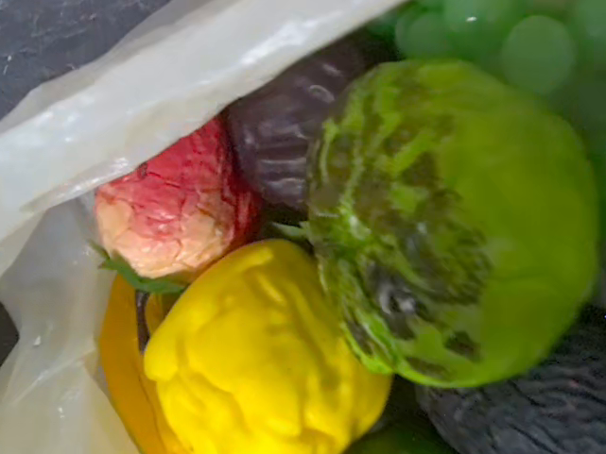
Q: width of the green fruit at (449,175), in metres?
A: roughly 0.065 m
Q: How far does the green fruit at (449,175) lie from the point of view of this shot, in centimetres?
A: Estimated at 12.7 cm.
